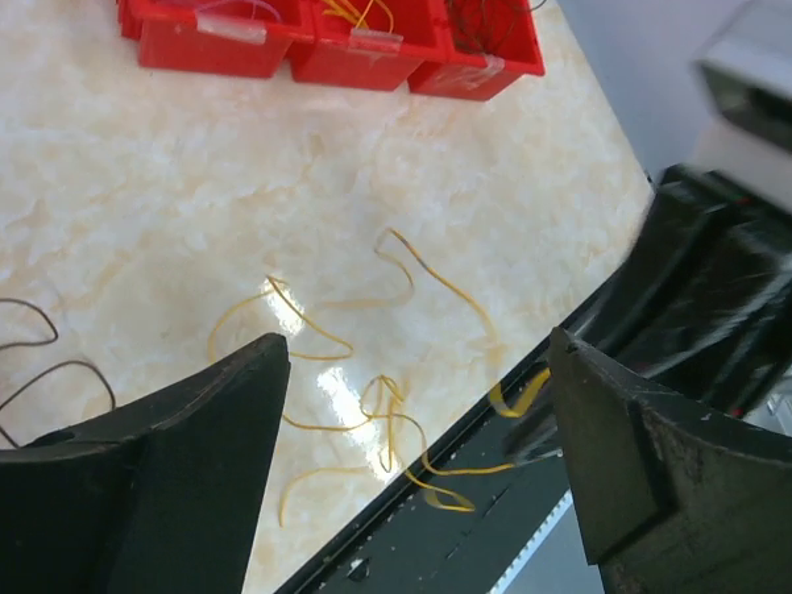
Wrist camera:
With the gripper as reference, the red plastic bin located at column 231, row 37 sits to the left.
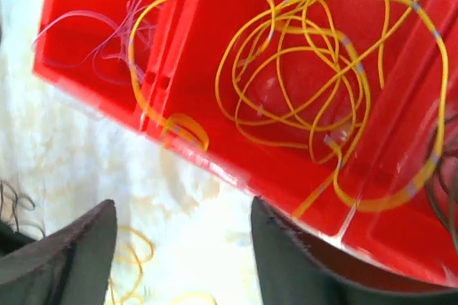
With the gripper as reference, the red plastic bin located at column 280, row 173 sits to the right.
